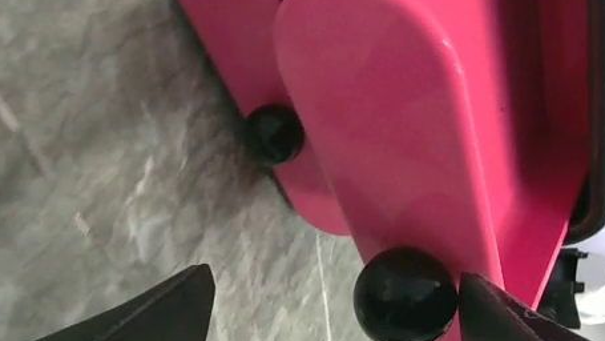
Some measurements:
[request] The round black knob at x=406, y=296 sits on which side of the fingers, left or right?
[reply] right
